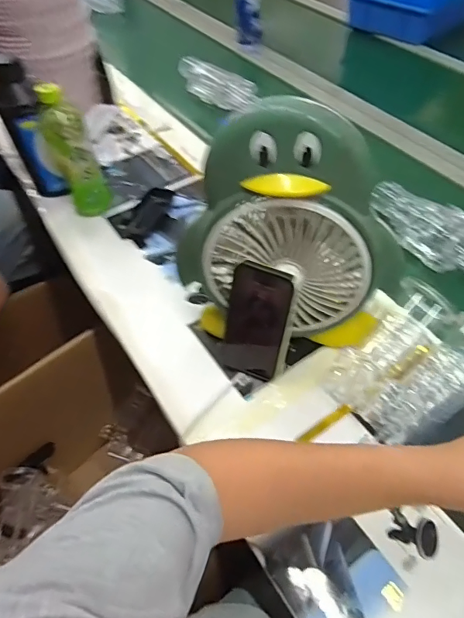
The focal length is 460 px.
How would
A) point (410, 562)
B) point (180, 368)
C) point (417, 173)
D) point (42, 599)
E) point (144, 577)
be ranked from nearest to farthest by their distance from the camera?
point (42, 599) < point (144, 577) < point (410, 562) < point (180, 368) < point (417, 173)

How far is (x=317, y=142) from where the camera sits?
0.414 metres

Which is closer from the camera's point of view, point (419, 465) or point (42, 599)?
point (42, 599)

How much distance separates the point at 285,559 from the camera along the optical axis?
1.438 ft

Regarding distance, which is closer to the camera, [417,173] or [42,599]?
[42,599]

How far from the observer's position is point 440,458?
30.8cm

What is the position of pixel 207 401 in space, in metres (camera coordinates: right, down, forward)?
(-0.026, 0.110, 0.553)

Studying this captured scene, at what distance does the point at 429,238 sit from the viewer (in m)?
0.648

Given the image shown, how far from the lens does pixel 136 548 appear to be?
1.002ft

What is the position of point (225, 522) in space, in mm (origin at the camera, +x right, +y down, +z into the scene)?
(-3, 172, 373)

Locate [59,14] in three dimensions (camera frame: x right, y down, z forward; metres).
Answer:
(-0.302, -0.527, 0.856)

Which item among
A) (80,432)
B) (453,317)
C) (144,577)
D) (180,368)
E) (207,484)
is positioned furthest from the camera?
(80,432)

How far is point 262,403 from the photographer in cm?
54.5

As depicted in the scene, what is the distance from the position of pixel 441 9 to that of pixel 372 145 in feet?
2.258

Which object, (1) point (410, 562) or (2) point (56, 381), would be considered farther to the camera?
(2) point (56, 381)

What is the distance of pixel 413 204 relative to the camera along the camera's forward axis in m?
0.688

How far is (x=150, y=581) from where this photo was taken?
0.298 metres

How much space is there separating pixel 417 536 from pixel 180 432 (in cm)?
27.2

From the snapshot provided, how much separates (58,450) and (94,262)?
390mm

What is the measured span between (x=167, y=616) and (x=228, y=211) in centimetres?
34.8

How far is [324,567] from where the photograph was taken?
0.427 m

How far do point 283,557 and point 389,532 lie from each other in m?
0.107

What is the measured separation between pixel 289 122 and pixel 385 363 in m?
0.273
